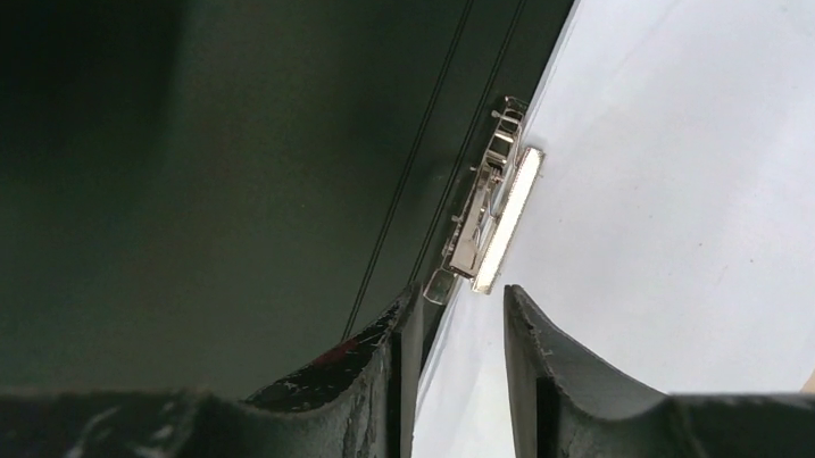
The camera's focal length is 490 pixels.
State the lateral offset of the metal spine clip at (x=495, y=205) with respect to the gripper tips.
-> right by 1.3 centimetres
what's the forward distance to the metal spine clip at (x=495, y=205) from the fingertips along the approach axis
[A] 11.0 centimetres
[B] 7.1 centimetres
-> B
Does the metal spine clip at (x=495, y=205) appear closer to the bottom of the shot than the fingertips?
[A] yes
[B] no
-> B
